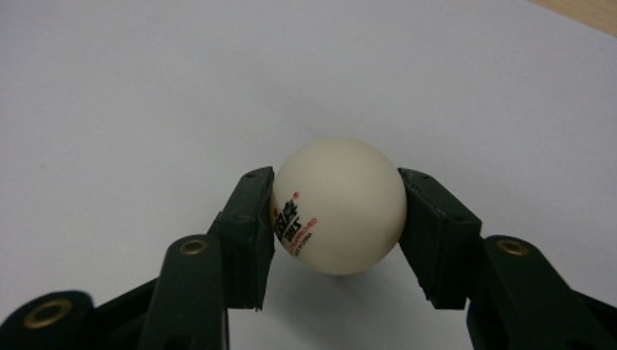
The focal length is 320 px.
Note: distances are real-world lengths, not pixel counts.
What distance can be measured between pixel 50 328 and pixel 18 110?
0.151 meters

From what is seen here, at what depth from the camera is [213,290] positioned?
0.056m

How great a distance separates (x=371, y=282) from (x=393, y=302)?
0.037 feet

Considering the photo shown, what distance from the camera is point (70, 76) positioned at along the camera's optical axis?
160mm

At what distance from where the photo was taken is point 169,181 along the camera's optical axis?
14.0 centimetres

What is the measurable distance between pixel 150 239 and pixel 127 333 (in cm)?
7.5

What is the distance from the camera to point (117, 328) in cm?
6.2

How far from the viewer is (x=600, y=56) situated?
0.177 metres

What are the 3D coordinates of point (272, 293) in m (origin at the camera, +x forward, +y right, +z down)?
(0.125, -0.014, 0.047)

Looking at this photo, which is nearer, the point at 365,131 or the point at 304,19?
the point at 365,131

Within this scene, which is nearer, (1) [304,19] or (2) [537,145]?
(2) [537,145]

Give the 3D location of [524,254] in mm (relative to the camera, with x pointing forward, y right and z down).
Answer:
(65, 45, 16)

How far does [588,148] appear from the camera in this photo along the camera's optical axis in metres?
0.155

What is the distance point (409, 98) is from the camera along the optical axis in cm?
16.2

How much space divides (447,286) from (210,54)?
0.509ft

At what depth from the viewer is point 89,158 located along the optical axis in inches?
5.63

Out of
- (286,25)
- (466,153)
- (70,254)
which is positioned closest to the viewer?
(70,254)
